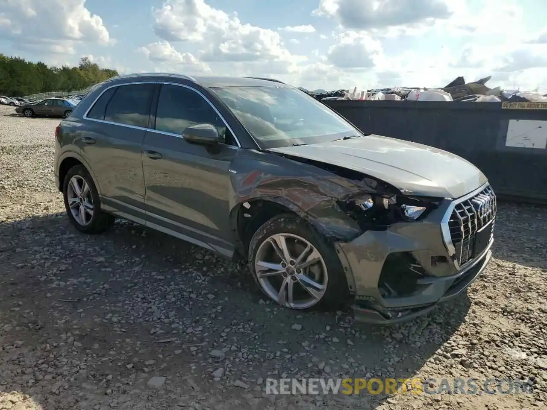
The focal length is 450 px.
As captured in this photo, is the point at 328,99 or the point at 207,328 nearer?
the point at 207,328

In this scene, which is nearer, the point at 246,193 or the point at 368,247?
the point at 368,247

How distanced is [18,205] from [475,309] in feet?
21.0

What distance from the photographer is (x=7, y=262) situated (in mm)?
4605

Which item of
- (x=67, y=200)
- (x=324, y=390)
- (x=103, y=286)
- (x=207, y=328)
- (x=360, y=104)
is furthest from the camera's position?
(x=360, y=104)

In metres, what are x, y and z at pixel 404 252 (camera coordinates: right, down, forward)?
(0.87, 0.31, 2.96)

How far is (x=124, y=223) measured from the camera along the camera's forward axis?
19.1ft

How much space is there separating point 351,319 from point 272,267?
73cm

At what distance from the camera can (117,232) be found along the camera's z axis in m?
5.47

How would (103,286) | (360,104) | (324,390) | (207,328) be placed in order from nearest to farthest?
(324,390), (207,328), (103,286), (360,104)

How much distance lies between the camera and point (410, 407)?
2.61 meters

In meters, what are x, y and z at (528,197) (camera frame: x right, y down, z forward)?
(3.76, -0.11, 6.64)

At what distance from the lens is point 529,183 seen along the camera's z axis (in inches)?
259

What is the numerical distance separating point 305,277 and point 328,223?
1.69 ft

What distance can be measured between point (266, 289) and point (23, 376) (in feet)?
5.78

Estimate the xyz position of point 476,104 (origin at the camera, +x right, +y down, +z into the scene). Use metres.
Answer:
(3.04, -1.50, 6.74)

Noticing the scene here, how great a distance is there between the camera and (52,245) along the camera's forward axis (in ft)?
16.6

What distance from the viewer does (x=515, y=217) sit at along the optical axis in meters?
6.27

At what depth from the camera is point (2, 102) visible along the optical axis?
51.4 metres

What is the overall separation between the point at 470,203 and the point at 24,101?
6078 cm

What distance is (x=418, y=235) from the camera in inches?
116

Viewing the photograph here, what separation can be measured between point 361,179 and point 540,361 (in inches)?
67.6

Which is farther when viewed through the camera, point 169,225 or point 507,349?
point 169,225
